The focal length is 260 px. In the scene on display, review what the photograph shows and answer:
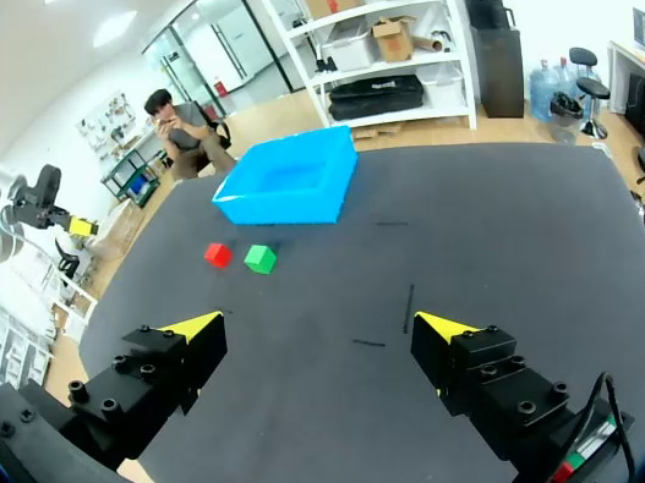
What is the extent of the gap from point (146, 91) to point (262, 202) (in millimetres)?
5133

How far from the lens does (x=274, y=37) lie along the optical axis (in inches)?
108.76

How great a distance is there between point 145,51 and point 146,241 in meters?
4.885

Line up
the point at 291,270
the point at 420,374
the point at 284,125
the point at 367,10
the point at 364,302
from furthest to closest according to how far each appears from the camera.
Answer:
1. the point at 284,125
2. the point at 367,10
3. the point at 291,270
4. the point at 364,302
5. the point at 420,374

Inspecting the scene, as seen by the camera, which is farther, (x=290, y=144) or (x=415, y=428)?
(x=290, y=144)

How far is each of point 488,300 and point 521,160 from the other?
0.823ft

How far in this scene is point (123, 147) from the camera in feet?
11.465

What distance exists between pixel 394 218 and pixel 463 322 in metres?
0.173

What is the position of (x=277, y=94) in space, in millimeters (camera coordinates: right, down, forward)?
(-722, -2289, 3550)

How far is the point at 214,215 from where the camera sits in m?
0.550

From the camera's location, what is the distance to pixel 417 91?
150.0cm

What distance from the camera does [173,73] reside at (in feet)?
10.581

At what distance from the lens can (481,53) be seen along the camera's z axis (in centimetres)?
110.0

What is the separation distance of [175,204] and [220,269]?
412 mm

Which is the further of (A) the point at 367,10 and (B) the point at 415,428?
(A) the point at 367,10

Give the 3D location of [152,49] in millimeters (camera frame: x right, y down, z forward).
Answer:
(-3054, -3326, 2855)

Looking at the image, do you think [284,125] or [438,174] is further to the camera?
[284,125]

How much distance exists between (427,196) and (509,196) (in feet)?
0.406

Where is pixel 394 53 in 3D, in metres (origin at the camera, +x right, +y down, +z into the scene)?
(0.432, -1.130, 1.212)

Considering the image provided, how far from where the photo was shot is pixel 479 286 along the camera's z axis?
242 mm

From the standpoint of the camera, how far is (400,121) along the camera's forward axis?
1752mm

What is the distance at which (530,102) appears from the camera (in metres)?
1.245

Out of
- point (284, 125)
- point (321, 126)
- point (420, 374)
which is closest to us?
point (420, 374)
